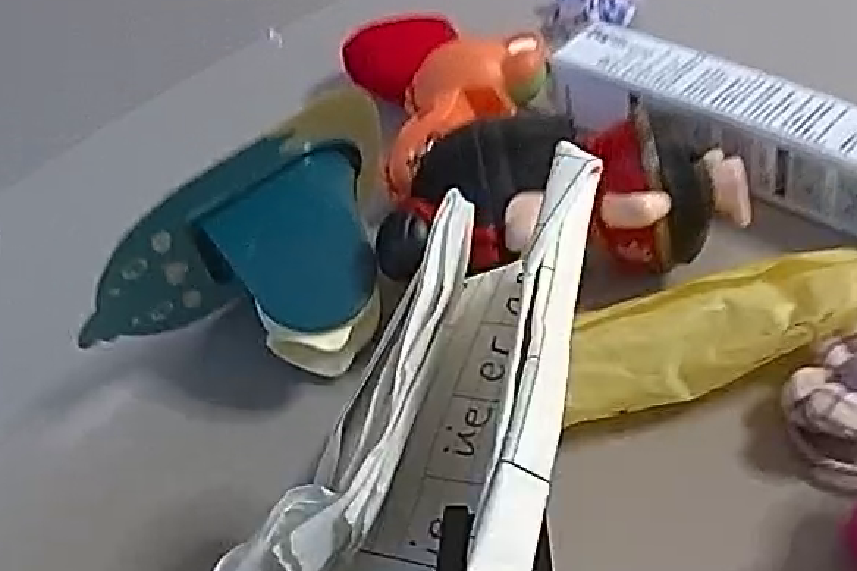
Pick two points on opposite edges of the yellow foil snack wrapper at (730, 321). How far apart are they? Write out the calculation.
True span: about 2.7 cm
Edges: (714, 272), (749, 375)
Span in pixels = sqrt((749 - 714)^2 + (375 - 272)^2) = 109 px
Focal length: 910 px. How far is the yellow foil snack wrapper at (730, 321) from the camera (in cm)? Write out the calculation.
Distance from the camera = focal length * true span / span in pixels = 910 * 2.7 / 109 = 22.5 cm
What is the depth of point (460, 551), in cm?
10.9
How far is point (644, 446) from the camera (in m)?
0.22
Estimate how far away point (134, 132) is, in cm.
39.0
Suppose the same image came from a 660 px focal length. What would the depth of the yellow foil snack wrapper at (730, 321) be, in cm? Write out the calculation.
Distance from the camera = focal length * true span / span in pixels = 660 * 2.7 / 109 = 16.3 cm
